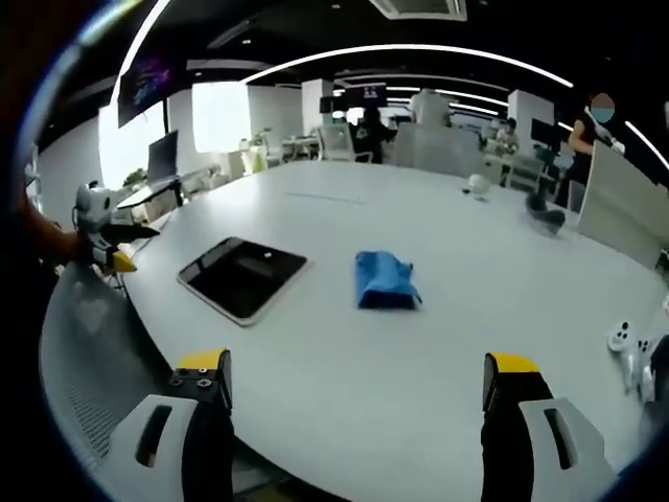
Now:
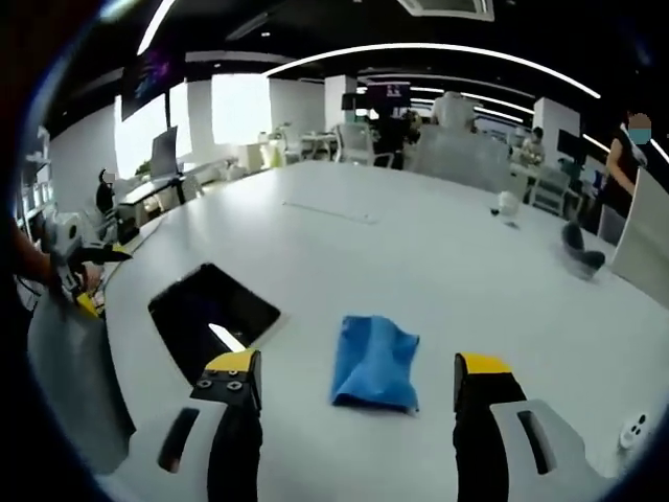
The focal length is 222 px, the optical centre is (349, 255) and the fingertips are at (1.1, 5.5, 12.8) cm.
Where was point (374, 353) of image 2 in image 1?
[383, 269]
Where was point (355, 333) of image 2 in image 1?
[367, 262]
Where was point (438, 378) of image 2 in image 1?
[434, 297]
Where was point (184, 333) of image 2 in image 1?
[222, 285]
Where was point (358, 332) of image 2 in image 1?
[368, 262]
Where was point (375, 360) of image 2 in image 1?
[385, 274]
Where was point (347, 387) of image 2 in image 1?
[369, 287]
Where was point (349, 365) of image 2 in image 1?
[366, 280]
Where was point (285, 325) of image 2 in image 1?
[311, 268]
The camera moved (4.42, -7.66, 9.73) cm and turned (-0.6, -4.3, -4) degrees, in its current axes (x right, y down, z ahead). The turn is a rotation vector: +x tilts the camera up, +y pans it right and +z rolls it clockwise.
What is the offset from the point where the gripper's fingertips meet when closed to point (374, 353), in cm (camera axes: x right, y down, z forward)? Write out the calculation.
In image 1: (383, 269)
Lens distortion: too large to triangulate
Depth by eye ≈ 20.3 cm
Right of the camera ≈ 2.5 cm
Down from the camera ≈ 9.6 cm
Offset = (right, down, depth) − fingertips = (2.5, 9.6, 20.3) − (1.1, 5.5, 12.8) = (1.4, 4.1, 7.5) cm
Would the fingertips close on that exact spot? no
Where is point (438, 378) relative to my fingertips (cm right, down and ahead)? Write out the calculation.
In image 1: (434, 297)
Lens distortion: too large to triangulate
Depth by eye ≈ 19.9 cm
Right of the camera ≈ 9.6 cm
Down from the camera ≈ 13.2 cm
Offset = (right, down, depth) − fingertips = (9.6, 13.2, 19.9) − (1.1, 5.5, 12.8) = (8.5, 7.7, 7.1) cm
Would the fingertips close on that exact spot? no
